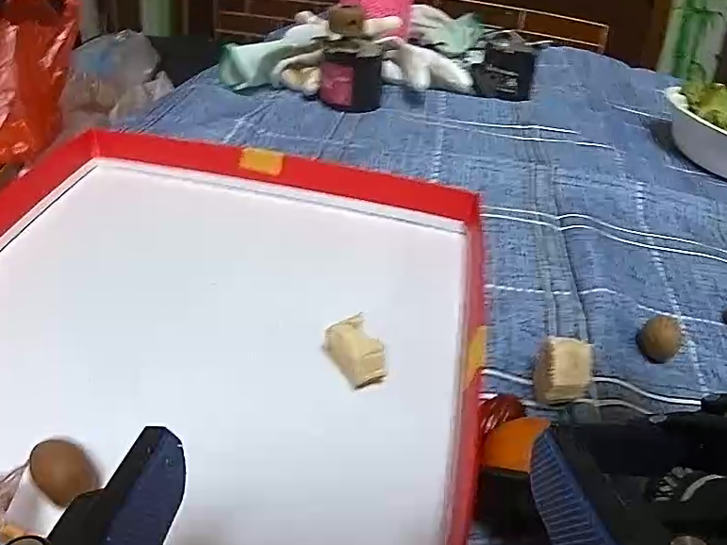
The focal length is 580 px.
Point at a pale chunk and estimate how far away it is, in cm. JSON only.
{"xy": [357, 354], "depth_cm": 19.5}
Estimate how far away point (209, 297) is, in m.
0.234
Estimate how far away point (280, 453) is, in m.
0.178
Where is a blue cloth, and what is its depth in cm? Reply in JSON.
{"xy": [612, 226], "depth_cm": 32.0}
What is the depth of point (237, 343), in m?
0.214
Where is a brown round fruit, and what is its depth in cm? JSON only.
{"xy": [62, 467], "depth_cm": 14.5}
